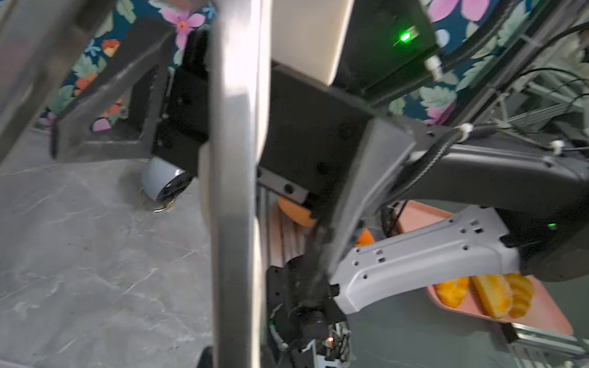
Q: Tell me: the surface at (415, 346) or the surface at (174, 82), which is nearer the camera?
a: the surface at (415, 346)
b: the surface at (174, 82)
A: b
Q: Tell me: the surface at (421, 23) or the surface at (144, 197), which is nearer the camera?
a: the surface at (144, 197)
b: the surface at (421, 23)
A: b
Q: Tell me: the surface at (574, 3) or the surface at (565, 256), which is nearer the camera?
a: the surface at (574, 3)
b: the surface at (565, 256)
A: b
Q: How far away from the viewer does the surface at (85, 213) sit?
a: 449.5 centimeters
b: 218.5 centimeters
c: 51.6 centimeters
d: 106.2 centimeters
A: c
Q: Between the surface at (421, 23) and the surface at (415, 346), what's the distance?
a: 58.0 centimeters
b: 34.4 centimeters
A: a
Q: Distance, the surface at (144, 197) to the surface at (174, 82)?
a: 46.3 centimeters
b: 340.9 centimeters
c: 175.3 centimeters
d: 90.1 centimeters
A: a
